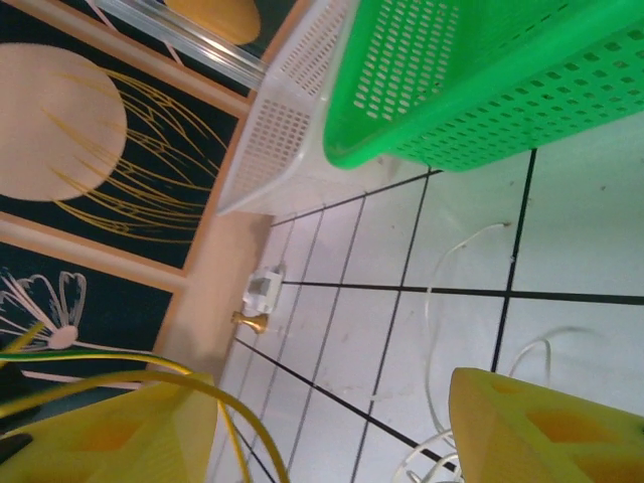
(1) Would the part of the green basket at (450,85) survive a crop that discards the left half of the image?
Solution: Yes
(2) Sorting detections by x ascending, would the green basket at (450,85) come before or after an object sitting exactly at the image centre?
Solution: After
